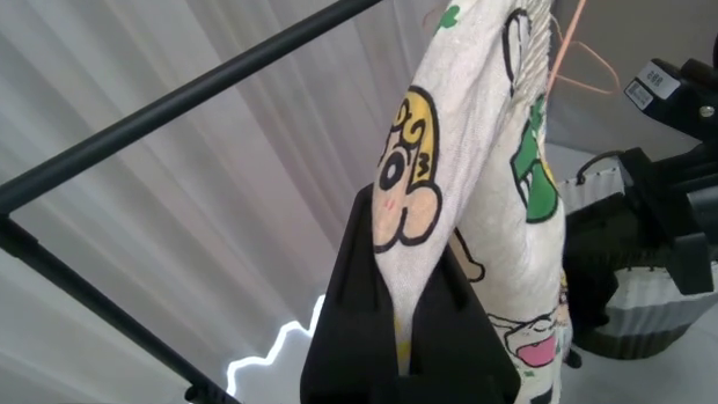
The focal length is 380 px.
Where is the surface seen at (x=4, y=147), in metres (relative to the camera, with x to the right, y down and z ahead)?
(-0.780, -0.120, 0.807)

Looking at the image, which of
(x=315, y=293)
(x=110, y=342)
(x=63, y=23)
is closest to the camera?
(x=63, y=23)

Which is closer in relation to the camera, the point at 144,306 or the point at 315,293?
the point at 144,306

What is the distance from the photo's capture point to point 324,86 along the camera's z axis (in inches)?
49.63

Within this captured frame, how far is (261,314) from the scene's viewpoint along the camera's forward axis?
1521mm

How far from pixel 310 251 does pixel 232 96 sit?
2.382 ft

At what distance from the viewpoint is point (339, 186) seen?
4.951 feet

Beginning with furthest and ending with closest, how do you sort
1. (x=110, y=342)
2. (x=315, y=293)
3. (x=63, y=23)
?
(x=315, y=293) > (x=110, y=342) > (x=63, y=23)

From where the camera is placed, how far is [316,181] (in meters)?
1.420

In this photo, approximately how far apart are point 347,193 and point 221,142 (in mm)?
568

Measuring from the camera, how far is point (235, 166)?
1.184m

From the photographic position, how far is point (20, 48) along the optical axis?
756 mm

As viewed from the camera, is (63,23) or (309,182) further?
(309,182)

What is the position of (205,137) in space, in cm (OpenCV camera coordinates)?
(-44.9, -18.9, 108.9)

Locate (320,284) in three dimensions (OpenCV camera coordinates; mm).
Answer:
(-165, 346, 1573)

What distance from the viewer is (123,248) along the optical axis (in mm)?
1071

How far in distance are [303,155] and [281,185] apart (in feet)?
0.433

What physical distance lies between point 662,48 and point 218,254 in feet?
5.531

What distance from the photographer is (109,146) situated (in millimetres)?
350

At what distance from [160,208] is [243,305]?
0.536 meters

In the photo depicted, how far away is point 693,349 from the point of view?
3.431ft

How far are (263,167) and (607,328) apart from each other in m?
1.087

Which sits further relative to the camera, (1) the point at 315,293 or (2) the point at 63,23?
(1) the point at 315,293
